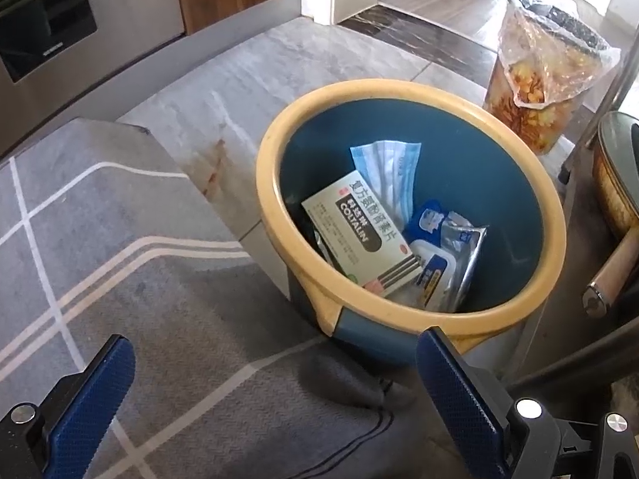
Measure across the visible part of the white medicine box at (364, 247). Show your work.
Physical size ≈ 12.2 cm
Endpoints: (324, 188), (396, 292)
Size in the image = √((396 - 324)² + (292 - 188)²) = 126 px
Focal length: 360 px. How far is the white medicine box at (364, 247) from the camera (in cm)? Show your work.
Depth = focal length · physical size / size in the image = 360 · 12.2 / 126 = 34.9 cm
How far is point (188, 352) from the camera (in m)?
0.222
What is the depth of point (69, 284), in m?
0.252
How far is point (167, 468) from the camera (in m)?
0.181
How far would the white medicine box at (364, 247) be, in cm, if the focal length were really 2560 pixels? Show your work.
Depth = focal length · physical size / size in the image = 2560 · 12.2 / 126 = 247.9 cm
